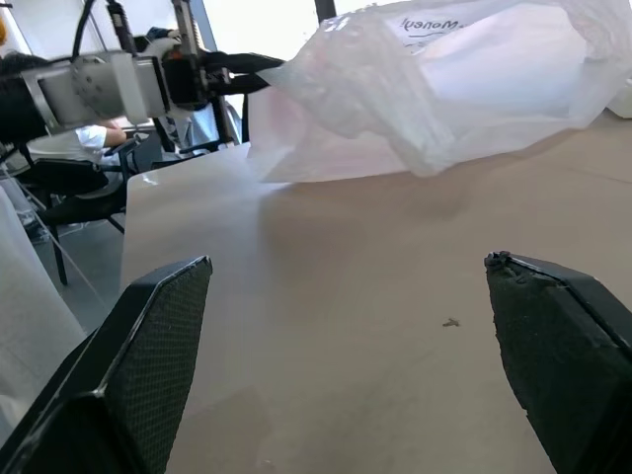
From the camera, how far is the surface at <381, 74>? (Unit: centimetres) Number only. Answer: 30.2
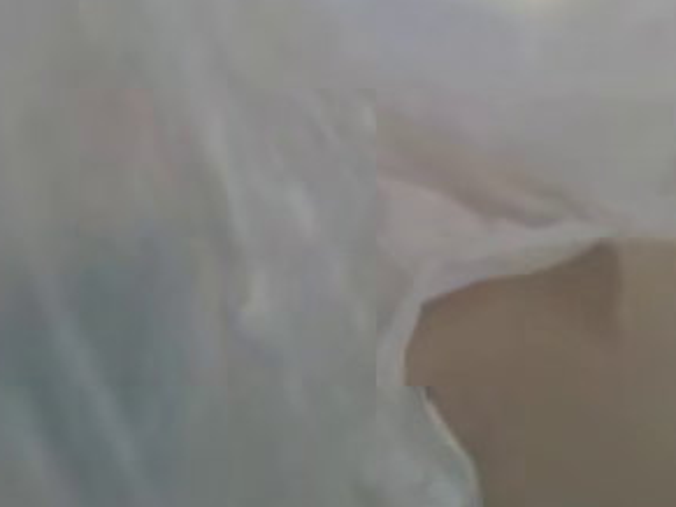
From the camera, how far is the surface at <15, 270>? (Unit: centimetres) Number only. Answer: 13.0
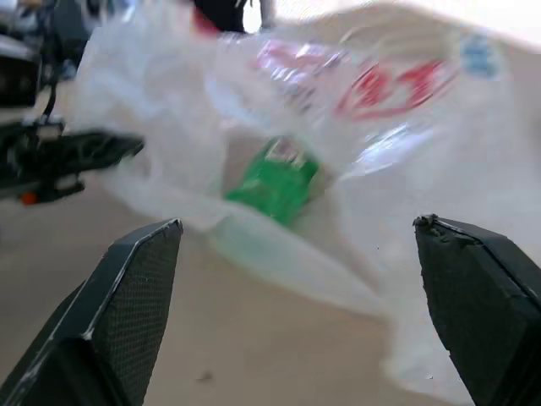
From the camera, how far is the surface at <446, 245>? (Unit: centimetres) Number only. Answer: 8.2
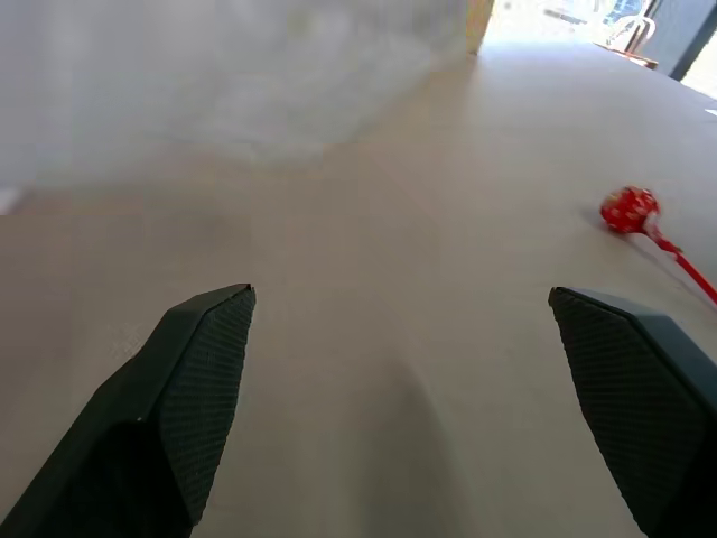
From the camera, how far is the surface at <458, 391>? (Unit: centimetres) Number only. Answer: 12.7
